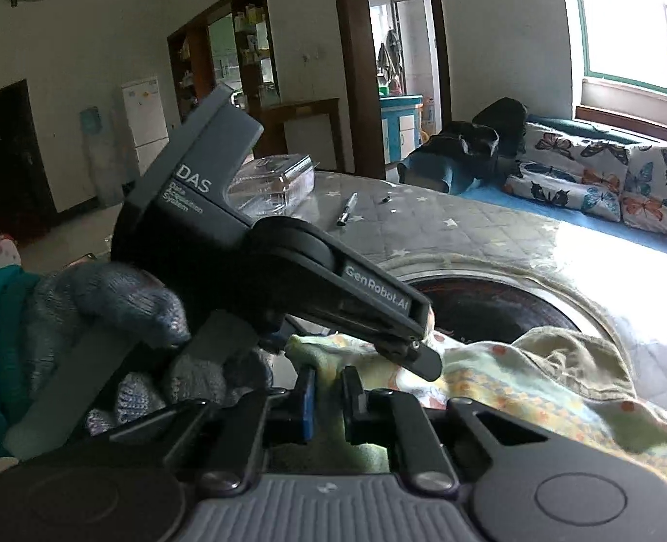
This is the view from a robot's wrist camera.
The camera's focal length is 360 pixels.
Operator: What's the distance to the spot at (246, 367) from the camera position? Round it.
Robot: 16cm from the camera.
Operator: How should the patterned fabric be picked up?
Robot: Pinch a raised fold gently between the jaws and lift slowly so it doesn't snag.
Operator: Which one is more in the foreground, the spot at (183, 54) or the spot at (440, 371)?
Robot: The spot at (440, 371) sits closer.
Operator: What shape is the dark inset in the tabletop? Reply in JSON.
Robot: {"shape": "round"}
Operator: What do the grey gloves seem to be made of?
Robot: They seem to be made of knitted yarn.
Operator: Could you check if the cloth at (546, 389) is closer to the camera than 40cm? (yes/no)
Robot: yes
